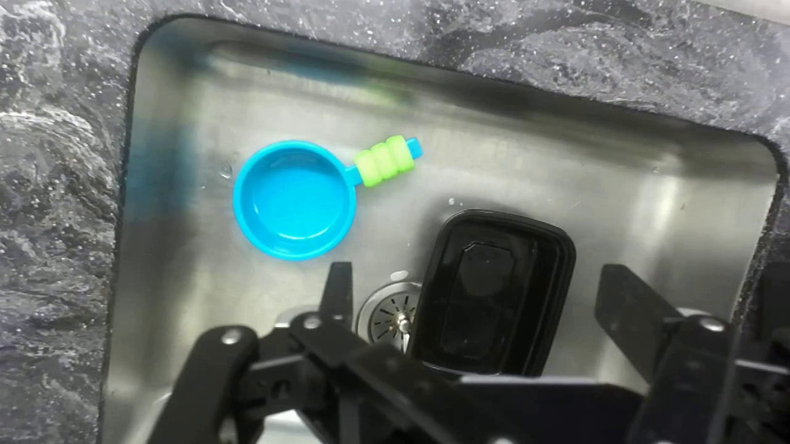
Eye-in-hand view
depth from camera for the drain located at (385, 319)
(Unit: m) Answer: 0.525 m from the camera.
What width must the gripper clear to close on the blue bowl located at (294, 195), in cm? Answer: Somewhere near 11.7 cm.
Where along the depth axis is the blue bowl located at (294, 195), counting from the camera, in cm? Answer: Close to 47.3 cm.
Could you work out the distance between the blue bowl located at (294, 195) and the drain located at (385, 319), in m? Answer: Around 0.178 m.
